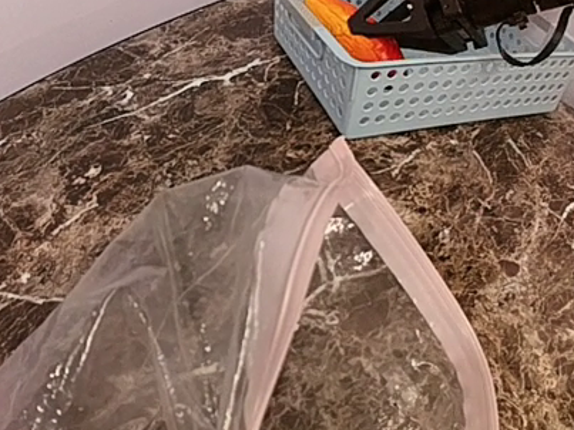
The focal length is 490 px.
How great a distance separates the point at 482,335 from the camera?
299mm

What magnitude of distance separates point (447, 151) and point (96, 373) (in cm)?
33.7

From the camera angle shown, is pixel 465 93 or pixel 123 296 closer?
pixel 123 296

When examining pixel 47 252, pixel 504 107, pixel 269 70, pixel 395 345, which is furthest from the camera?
pixel 269 70

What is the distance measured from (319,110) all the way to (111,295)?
0.253 meters

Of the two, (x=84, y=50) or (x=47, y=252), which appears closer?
(x=47, y=252)

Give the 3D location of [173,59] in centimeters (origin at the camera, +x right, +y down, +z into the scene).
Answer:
(-11.8, -16.6, 49.1)

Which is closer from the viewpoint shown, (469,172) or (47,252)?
(47,252)

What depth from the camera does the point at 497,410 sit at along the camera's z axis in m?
0.263

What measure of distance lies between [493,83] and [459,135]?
60 millimetres

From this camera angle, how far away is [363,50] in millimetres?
393

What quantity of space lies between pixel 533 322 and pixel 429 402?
103 mm

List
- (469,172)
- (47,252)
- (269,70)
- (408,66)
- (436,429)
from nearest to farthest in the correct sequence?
(436,429), (47,252), (408,66), (469,172), (269,70)

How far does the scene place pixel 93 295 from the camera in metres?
0.294

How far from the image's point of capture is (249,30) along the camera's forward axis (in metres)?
0.545

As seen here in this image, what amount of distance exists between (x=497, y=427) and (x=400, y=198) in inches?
7.43

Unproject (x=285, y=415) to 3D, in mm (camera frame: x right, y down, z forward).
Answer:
(1, 110, 256)

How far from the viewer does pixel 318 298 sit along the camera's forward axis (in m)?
0.310

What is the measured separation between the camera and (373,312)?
0.304 metres

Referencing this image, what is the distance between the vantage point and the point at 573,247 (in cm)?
35.7

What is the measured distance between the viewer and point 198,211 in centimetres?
34.7

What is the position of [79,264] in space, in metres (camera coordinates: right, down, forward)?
(-0.141, 0.033, 0.310)

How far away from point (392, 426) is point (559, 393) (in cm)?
12.0
